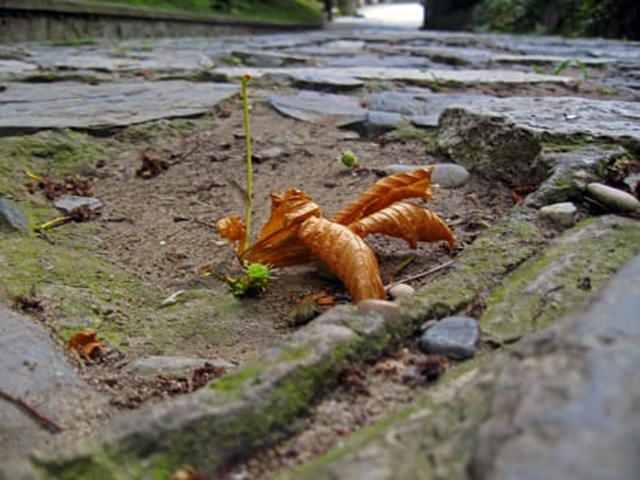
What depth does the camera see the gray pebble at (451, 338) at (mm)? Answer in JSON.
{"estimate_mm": 381}
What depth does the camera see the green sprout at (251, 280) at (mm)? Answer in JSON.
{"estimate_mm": 461}
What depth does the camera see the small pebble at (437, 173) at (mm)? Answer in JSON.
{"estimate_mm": 567}
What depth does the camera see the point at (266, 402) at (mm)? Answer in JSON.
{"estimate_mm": 352}
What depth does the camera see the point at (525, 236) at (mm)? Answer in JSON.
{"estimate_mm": 454}
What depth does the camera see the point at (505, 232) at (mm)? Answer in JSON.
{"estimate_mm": 460}
